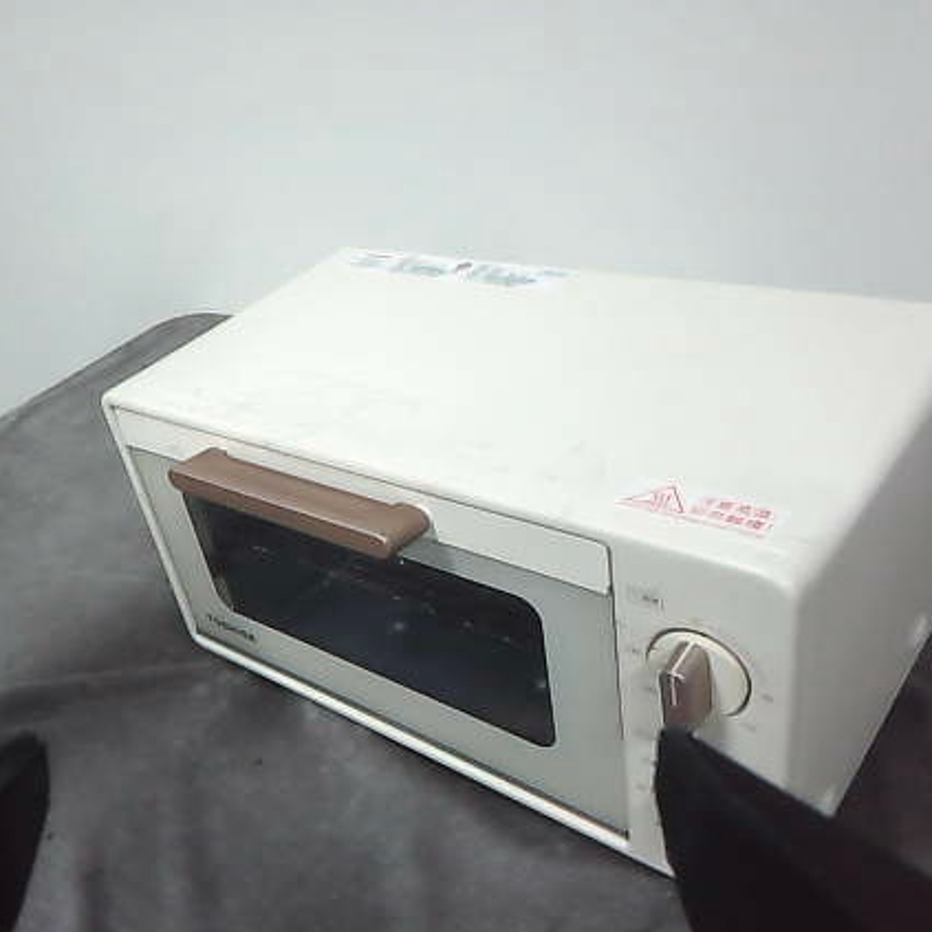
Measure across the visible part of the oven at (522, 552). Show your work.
Actual size ≈ 26.7 cm
Edge pixels: (500, 792), (549, 270)
Size in the image = sqrt((549 - 500)^2 + (792 - 270)^2) = 524 px
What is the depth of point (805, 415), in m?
0.372
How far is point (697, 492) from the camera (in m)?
0.346
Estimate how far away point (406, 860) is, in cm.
48.9
